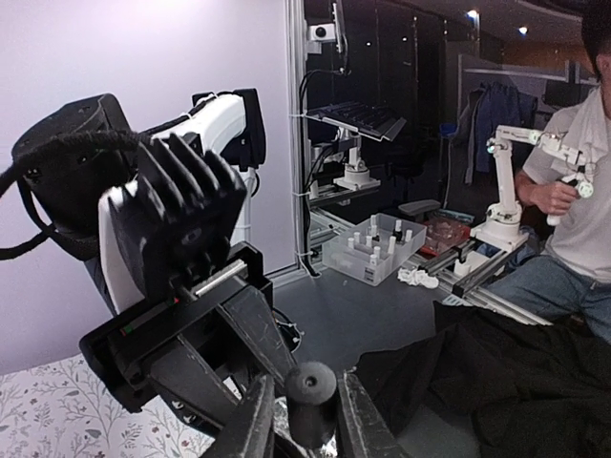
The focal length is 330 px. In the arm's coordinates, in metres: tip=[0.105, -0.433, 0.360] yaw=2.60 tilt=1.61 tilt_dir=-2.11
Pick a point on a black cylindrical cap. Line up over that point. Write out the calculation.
Black cylindrical cap: at (310, 384)
Where the gripper would land: below the picture
Offset right in the picture ≈ 0.002 m
Offset up in the picture ≈ -0.009 m, ignoring height (the point only appears above the landing spot because of the viewpoint)
Picture right, in the arm's axes = (cos(yaw), sin(yaw)) = (cos(2.60), sin(2.60)) = (-0.857, 0.516)
Picture up, in the arm's axes = (-sin(yaw), cos(yaw)) = (-0.516, -0.857)
Move = offset right × picture right + offset up × picture up = 0.002 × (-0.857, 0.516) + (-0.009) × (-0.516, -0.857) = (0.003, 0.009) m
New position = tip + move = (0.105, -0.433) + (0.003, 0.009) = (0.108, -0.424) m
Length of the move = √(0.003² + 0.009²) = 0.009 m
Lined up before the move (within 0.02 m)? 0.009 < 0.02, so yes
